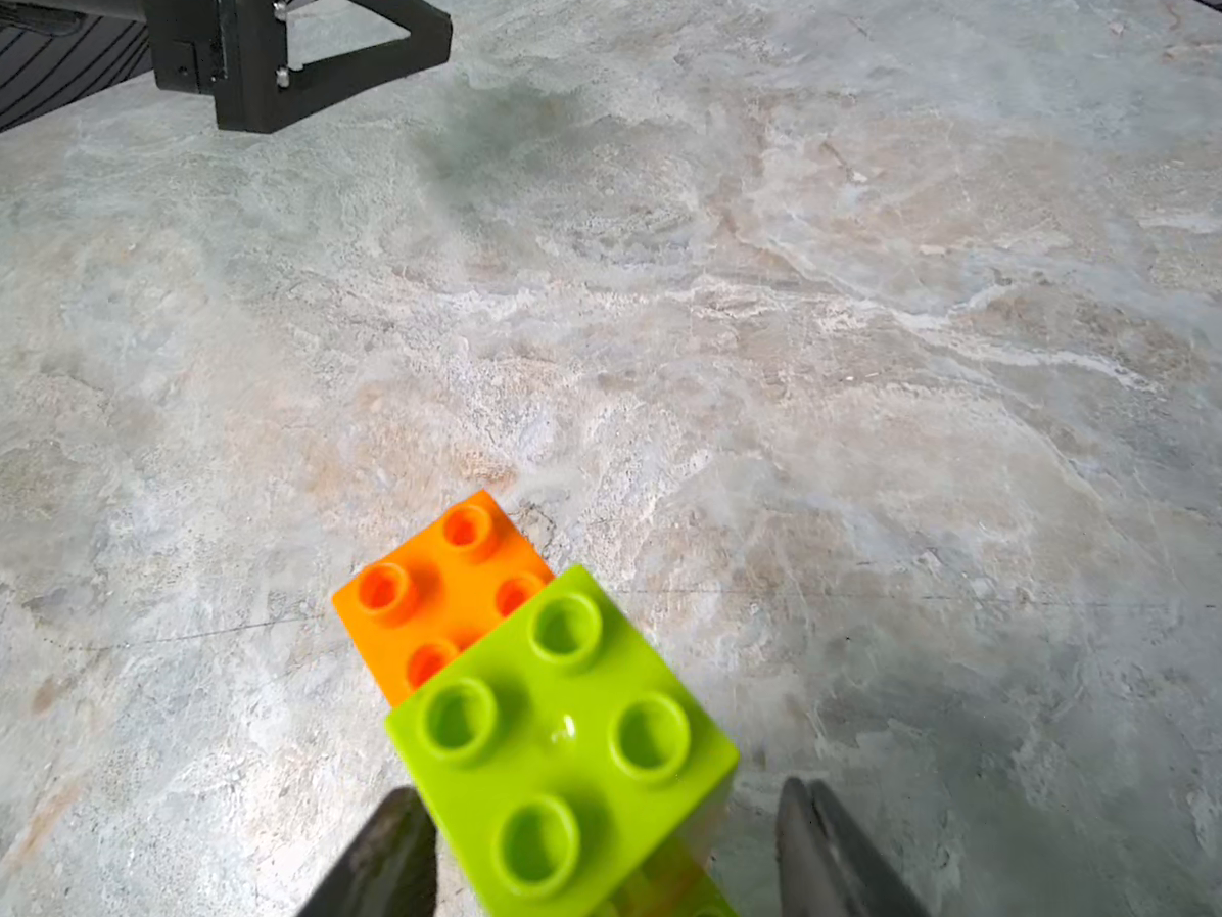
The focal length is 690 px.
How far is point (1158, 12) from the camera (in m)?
0.339
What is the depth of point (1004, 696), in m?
0.202
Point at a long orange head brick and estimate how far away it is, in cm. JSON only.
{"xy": [448, 585], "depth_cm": 10.7}
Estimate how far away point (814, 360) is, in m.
0.271
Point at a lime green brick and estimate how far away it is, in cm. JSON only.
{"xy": [564, 751], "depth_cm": 8.2}
